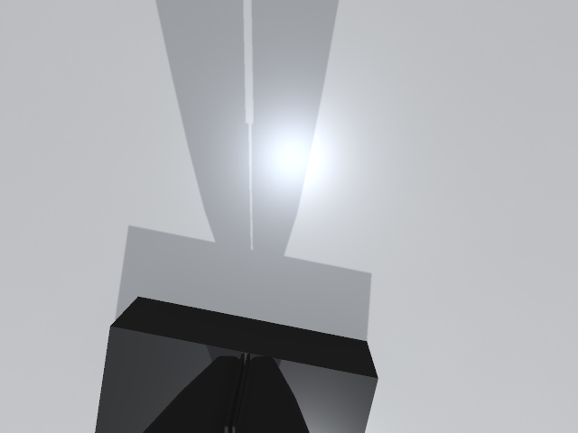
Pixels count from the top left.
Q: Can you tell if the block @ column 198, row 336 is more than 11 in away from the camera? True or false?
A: false
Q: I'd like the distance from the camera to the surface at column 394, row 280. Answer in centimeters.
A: 13.4 cm
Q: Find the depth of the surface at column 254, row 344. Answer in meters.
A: 0.122 m
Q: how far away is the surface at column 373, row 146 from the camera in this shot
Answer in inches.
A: 5.0 in
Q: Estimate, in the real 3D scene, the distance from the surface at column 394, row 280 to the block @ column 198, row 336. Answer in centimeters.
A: 5.2 cm
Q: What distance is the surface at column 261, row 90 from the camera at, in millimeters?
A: 126 mm
